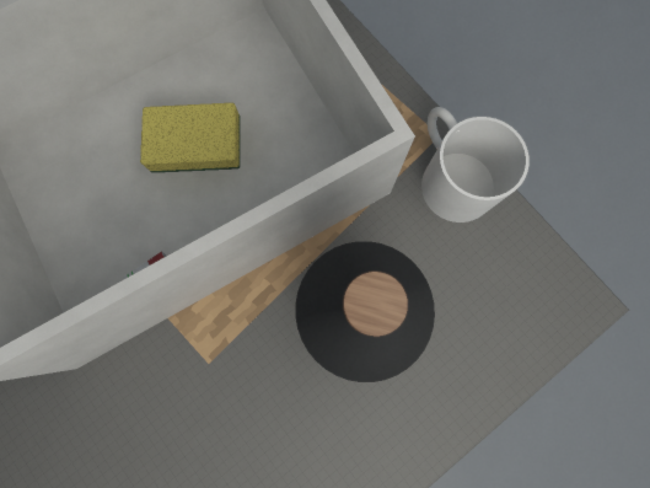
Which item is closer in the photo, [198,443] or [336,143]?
[198,443]

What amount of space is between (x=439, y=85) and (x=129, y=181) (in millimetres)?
1017

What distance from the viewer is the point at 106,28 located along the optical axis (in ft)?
1.637

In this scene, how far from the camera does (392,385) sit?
0.524m

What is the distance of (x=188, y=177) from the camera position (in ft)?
1.845

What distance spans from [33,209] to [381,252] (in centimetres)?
46.0

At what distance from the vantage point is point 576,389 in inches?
47.00

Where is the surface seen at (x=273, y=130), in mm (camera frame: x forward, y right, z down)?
(571, -62, -136)

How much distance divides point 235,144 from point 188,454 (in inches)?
13.23

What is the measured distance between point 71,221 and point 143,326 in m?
0.159

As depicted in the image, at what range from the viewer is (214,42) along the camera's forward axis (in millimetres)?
592

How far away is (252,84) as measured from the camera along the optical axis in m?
0.582

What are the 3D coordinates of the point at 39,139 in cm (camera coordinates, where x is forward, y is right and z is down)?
(57.3, -34.5, -12.7)

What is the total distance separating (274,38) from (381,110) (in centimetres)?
26.8

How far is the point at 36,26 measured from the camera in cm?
45.2

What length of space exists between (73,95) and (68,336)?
0.319 metres

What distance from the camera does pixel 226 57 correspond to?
58.8 cm

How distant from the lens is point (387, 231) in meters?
0.552

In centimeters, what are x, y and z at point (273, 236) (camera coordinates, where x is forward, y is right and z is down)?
(45.0, -4.8, -0.7)
